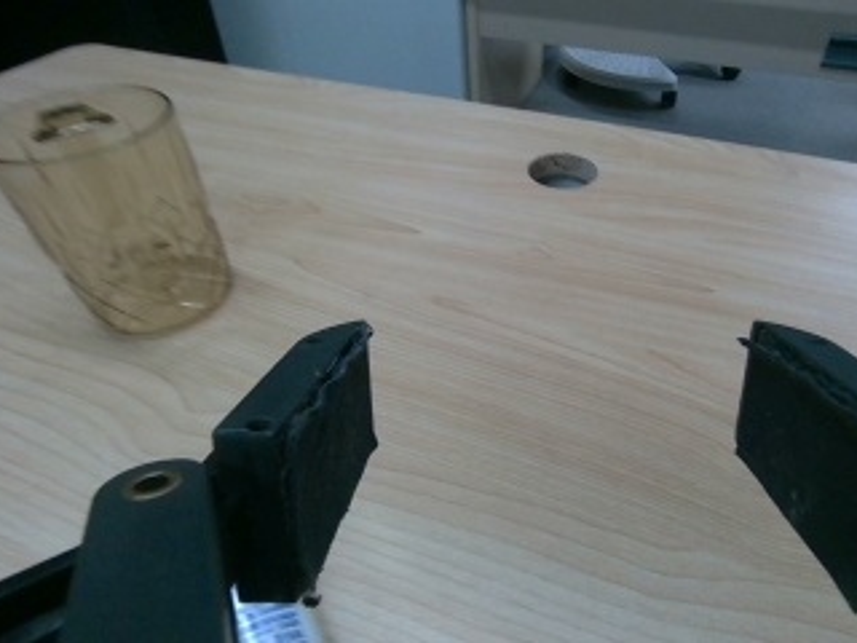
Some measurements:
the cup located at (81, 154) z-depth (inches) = 9.0
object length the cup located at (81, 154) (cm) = 11.8
